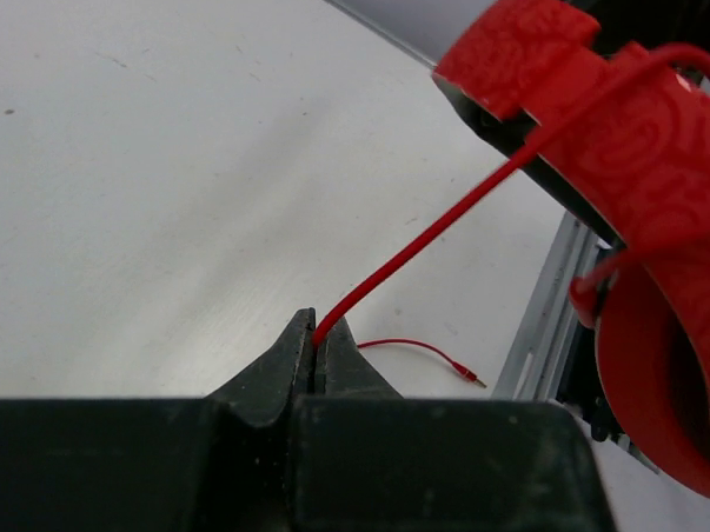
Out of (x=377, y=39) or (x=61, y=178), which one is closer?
(x=61, y=178)

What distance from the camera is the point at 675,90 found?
91 mm

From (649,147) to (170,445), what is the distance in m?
0.100

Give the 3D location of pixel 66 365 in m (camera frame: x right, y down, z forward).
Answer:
(-0.199, 0.068, 0.308)

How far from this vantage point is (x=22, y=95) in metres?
0.396

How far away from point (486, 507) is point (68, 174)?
17.10 inches

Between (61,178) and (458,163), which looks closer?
(61,178)

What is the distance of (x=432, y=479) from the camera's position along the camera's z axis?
0.031 metres

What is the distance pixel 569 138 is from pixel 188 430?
98 mm

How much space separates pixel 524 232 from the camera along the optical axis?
1.669ft

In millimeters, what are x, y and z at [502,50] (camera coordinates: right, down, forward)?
(38, -56, 121)

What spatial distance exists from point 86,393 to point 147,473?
0.328 meters

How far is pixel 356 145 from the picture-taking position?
49.2cm

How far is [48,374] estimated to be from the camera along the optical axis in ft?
0.989

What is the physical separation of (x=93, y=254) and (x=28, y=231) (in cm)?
5.1

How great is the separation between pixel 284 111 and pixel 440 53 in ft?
0.926

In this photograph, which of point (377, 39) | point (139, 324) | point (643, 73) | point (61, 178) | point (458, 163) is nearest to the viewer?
point (643, 73)

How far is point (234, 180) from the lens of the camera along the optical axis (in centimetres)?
42.4

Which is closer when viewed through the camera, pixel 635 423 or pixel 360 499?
pixel 360 499

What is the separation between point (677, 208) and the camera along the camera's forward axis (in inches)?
3.54

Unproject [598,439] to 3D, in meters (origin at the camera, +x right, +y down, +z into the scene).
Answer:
(0.213, 0.152, 0.407)

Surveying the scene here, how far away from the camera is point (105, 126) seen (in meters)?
0.408

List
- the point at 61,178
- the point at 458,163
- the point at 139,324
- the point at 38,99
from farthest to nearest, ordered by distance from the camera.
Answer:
the point at 458,163, the point at 38,99, the point at 61,178, the point at 139,324
